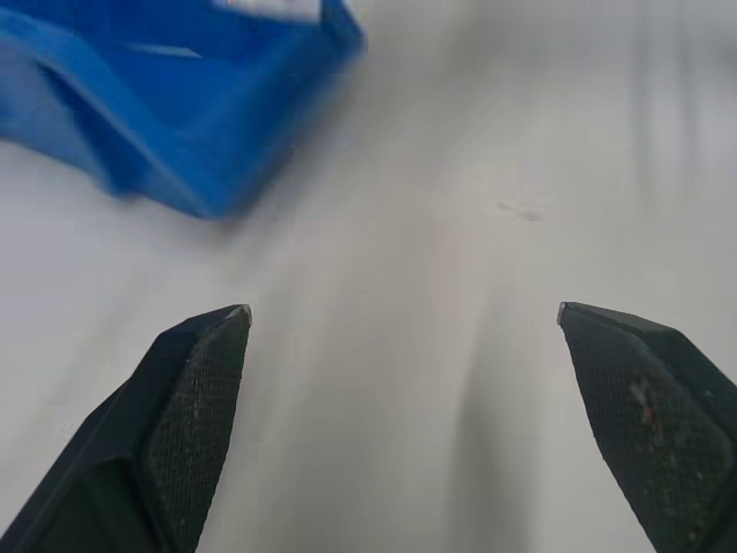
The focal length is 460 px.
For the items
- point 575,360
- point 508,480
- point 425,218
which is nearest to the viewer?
point 575,360

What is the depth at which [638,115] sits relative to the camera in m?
0.20

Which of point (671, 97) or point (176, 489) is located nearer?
point (176, 489)

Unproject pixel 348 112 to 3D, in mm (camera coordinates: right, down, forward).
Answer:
(-9, -78, 213)

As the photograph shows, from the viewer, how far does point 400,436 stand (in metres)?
0.13

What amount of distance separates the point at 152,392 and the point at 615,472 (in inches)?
3.11

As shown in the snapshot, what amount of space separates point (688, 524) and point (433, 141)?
170 mm

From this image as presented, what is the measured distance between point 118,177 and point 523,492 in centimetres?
16.6

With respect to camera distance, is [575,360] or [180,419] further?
[575,360]

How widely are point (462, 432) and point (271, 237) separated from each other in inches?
3.88

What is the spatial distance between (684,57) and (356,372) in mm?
232

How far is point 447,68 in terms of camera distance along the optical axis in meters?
0.23

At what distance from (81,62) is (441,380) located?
0.447 feet

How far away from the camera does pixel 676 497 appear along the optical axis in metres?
0.07

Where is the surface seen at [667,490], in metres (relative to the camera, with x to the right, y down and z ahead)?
(0.045, 0.032, 0.067)

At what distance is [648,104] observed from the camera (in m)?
0.21

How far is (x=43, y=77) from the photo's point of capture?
0.13m

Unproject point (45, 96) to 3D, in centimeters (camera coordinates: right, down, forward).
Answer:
(-9.8, -5.6, 13.7)

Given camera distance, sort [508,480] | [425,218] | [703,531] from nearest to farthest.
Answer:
1. [703,531]
2. [508,480]
3. [425,218]

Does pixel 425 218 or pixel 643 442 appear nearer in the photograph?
pixel 643 442

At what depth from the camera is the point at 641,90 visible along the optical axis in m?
0.21

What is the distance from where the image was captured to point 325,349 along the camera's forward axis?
15.0 centimetres

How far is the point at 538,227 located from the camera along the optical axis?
0.18 meters
